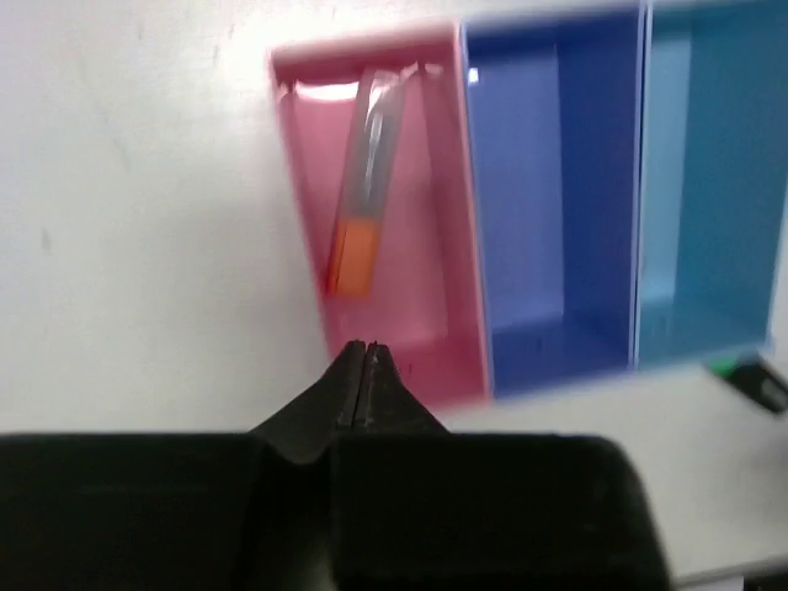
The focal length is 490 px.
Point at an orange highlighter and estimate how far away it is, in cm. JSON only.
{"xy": [382, 89], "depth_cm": 23.6}
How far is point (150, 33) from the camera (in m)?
0.232
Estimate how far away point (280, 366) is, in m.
0.297
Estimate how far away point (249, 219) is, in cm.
26.6
